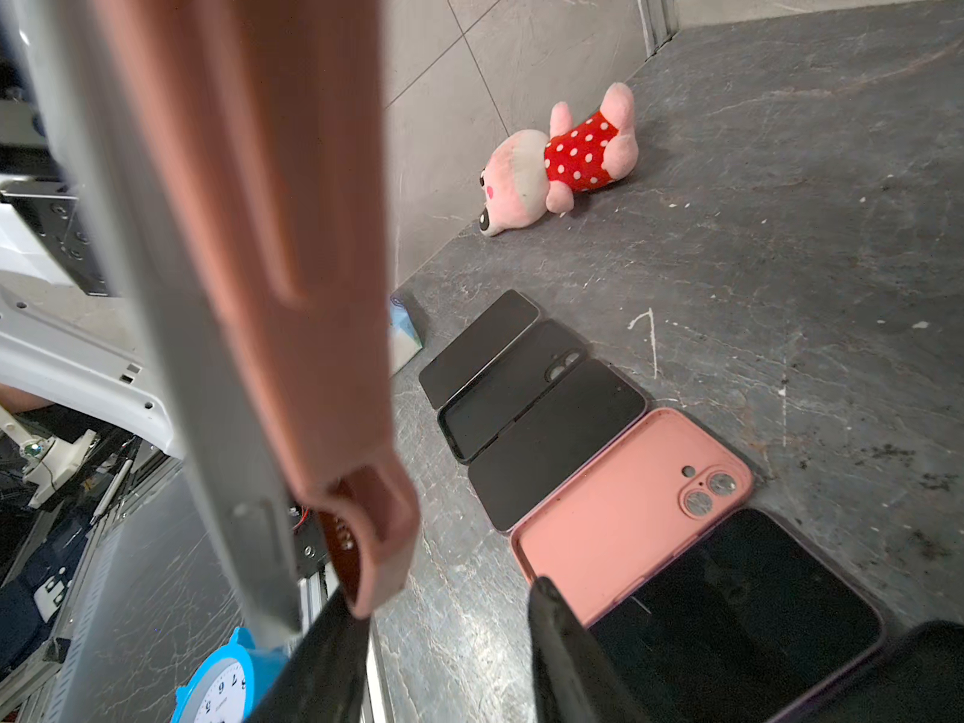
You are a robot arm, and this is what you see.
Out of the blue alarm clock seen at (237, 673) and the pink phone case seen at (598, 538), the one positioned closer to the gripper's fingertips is the pink phone case.
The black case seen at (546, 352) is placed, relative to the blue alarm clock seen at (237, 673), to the right in this shot.
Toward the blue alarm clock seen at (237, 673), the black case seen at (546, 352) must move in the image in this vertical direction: down.
